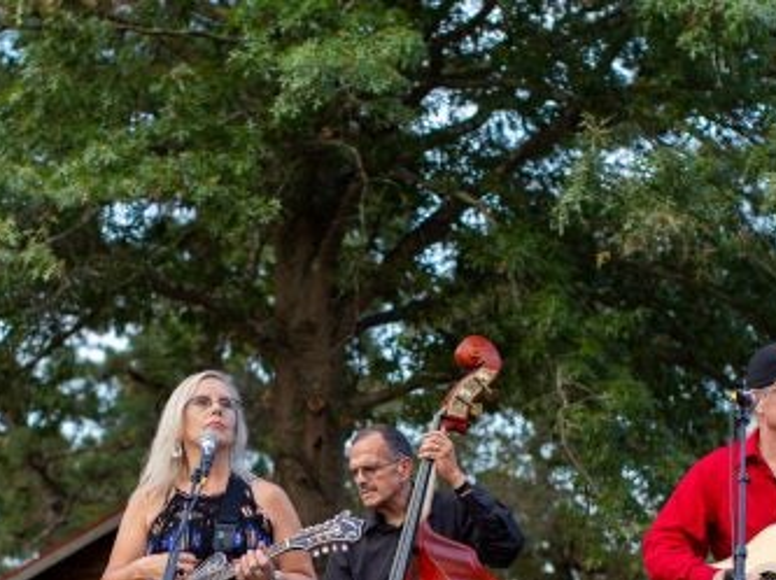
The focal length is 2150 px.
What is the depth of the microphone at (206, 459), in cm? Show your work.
Edges: (210, 429), (201, 482)
True size across the line of sight ~ 15.7 cm
Size in pixels = sqrt((210 - 201)**2 + (482 - 429)**2) = 54 px
Distance from the camera = focal length * true size / size in pixels = 2150 * 15.7 / 54 = 625.1 cm
